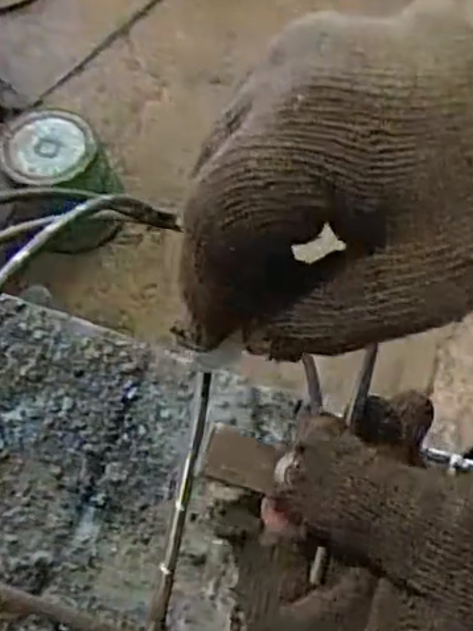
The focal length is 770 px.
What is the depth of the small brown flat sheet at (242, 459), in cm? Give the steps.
Endpoints: (201, 458), (276, 481)
Real size ≈ 2.5 cm
Size in pixels = √((276 − 201)² + (481 − 458)²) = 78 px
Distance = focal length × real size ÷ size in pixels = 770 × 2.5 ÷ 78 = 24.7 cm
